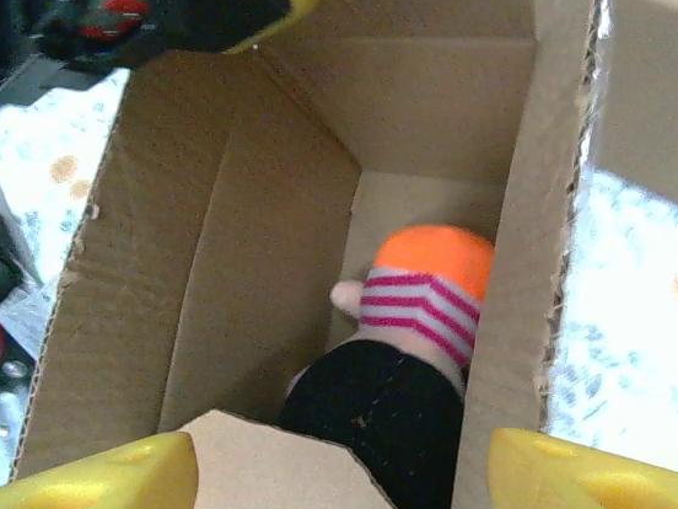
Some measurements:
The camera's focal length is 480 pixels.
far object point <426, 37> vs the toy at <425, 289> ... the toy at <425, 289>
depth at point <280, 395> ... 0.290 m
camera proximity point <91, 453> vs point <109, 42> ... point <109, 42>
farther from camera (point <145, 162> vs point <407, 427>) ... point <407, 427>
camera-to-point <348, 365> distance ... 0.259 m
